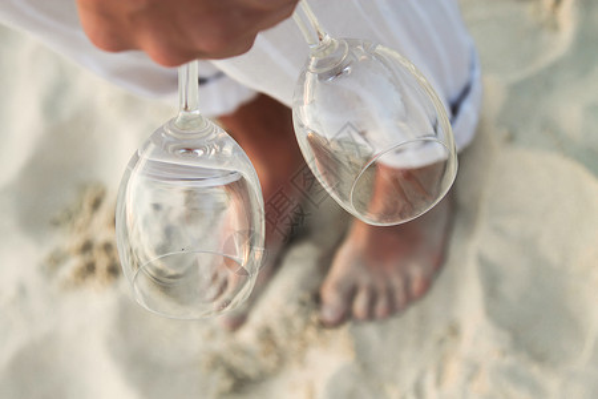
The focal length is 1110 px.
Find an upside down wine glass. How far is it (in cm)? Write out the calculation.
Position in the image: (190, 216)
Edges: (188, 64), (190, 317)
Span in pixels = sqrt((190 - 188)^2 + (317 - 64)^2) = 253 px
Physical span: about 13.5 cm
Distance = focal length * physical span / span in pixels = 1110 * 13.5 / 253 = 59.2 cm
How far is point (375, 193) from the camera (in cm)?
60.4
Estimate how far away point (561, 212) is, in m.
0.850
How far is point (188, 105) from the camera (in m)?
0.586
